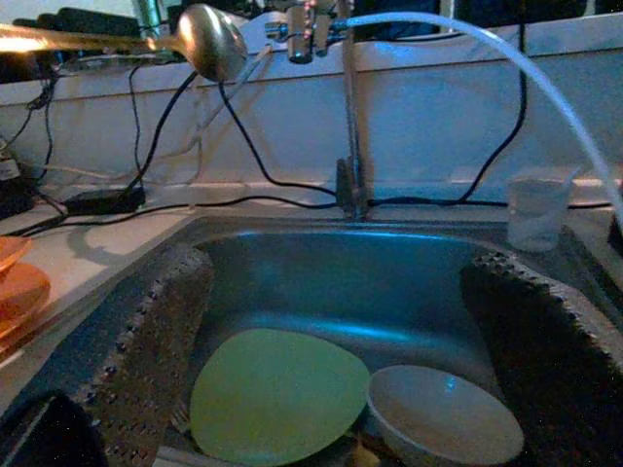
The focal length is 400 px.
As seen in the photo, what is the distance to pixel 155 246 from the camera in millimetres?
543

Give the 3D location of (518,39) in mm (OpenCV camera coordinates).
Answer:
(228, -213, 430)

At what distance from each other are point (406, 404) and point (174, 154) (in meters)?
0.518

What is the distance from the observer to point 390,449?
1.354 feet

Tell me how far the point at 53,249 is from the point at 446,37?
613 millimetres

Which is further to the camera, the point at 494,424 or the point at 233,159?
the point at 233,159

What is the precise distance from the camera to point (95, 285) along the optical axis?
0.457m

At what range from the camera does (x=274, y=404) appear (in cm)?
46.8

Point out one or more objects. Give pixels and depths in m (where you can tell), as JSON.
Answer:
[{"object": "bowl", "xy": [443, 413], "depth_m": 0.416}, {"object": "metal spoon", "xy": [209, 41]}, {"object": "plate", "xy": [277, 394], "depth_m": 0.480}]

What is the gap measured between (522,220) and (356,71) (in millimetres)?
268

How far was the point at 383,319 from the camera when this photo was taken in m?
0.549

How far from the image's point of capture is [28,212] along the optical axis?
0.741 meters

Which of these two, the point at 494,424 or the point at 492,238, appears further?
the point at 492,238

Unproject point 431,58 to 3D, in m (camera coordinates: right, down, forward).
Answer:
(0.147, -0.213, 0.479)

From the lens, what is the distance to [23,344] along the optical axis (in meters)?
0.360

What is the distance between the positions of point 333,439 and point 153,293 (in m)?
0.415

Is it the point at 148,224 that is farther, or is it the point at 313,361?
the point at 148,224

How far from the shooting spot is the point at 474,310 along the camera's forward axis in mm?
95
